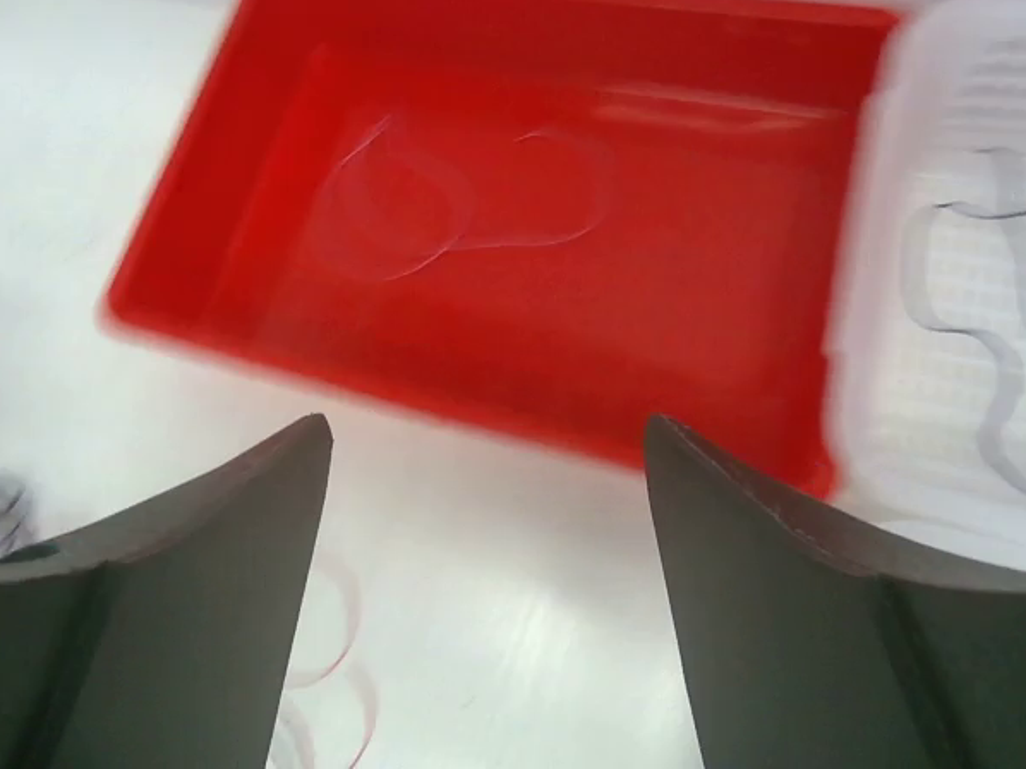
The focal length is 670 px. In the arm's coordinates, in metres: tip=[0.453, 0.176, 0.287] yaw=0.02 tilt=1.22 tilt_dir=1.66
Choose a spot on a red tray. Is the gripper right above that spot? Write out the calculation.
Red tray: at (522, 206)
Where the gripper would land: (569, 541)
Error right in the picture ≈ -0.022 m
Error up in the picture ≈ 0.225 m
Picture right, in the arm's axes = (cos(yaw), sin(yaw)) = (cos(0.02), sin(0.02)) = (1.000, 0.020)
Picture up, in the arm's axes = (-sin(yaw), cos(yaw)) = (-0.020, 1.000)
Move = error right * picture right + error up * picture up = -0.022 * (1.000, 0.020) + 0.225 * (-0.020, 1.000) = (-0.026, 0.225) m
Target = tip + move = (0.453, 0.176) + (-0.026, 0.225) = (0.427, 0.401) m
Distance to move = sqrt((-0.026)^2 + 0.225^2) = 0.226 m
Lined up (within 0.02 m)? 0.226 >= 0.02, so no
